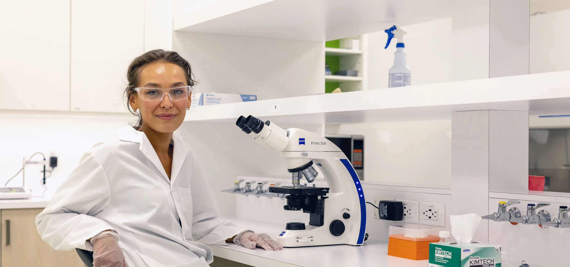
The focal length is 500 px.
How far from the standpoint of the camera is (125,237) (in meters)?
1.46

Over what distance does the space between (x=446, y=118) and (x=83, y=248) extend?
1.36 m

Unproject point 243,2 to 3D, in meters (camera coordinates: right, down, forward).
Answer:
(-0.17, -0.53, 2.00)

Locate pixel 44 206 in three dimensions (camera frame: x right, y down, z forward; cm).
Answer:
(-150, 45, 311)

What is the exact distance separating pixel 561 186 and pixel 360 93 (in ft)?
9.74

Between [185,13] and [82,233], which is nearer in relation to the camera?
[82,233]

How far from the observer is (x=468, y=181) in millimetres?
1603

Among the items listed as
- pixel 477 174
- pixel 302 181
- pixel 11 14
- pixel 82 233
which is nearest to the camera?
pixel 82 233

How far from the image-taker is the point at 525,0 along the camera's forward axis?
157 cm

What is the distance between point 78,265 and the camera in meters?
3.12

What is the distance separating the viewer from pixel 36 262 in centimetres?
305

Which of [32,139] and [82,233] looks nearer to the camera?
[82,233]

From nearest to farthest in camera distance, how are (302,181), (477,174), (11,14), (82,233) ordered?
(82,233)
(477,174)
(302,181)
(11,14)

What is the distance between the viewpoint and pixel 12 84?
3360 millimetres

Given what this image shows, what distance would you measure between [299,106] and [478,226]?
729 mm

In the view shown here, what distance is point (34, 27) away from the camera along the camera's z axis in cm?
341

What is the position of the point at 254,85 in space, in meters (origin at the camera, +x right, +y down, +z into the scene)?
(-0.16, -0.26, 2.66)

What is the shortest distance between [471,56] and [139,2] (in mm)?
2817

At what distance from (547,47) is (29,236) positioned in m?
3.95

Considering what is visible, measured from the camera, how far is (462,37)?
1.63 meters

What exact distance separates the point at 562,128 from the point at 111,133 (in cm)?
348

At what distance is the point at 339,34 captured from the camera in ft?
8.03

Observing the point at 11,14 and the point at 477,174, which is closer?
the point at 477,174
